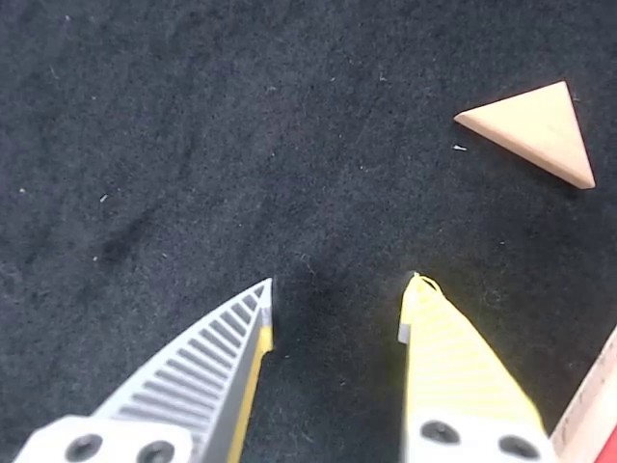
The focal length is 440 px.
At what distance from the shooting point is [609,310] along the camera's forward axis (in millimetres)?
144

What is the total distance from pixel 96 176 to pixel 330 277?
0.081 m

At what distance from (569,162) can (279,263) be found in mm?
96

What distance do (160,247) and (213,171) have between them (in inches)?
1.16

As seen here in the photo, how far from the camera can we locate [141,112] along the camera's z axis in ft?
0.457

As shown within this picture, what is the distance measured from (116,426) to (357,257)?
8.8 cm

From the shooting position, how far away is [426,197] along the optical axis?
14.3cm

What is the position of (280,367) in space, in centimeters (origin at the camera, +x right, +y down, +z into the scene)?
(-0.6, 4.6, 14.1)

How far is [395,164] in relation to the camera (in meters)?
0.142

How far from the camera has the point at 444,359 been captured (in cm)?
10.2

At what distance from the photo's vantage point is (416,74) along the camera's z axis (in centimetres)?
14.2

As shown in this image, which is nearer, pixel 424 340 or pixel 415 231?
pixel 424 340

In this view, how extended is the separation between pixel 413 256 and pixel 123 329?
0.095 metres

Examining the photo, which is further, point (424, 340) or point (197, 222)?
point (197, 222)

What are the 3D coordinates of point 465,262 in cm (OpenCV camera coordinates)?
(5.4, 1.2, 14.3)

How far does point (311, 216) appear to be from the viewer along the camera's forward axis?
0.464 ft

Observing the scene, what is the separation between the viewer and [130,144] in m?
0.139

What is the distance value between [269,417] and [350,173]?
83 millimetres

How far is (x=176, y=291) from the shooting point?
5.50 inches

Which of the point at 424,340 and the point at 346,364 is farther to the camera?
the point at 346,364

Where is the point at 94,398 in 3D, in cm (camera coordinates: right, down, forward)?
(-6.4, 5.5, 13.9)
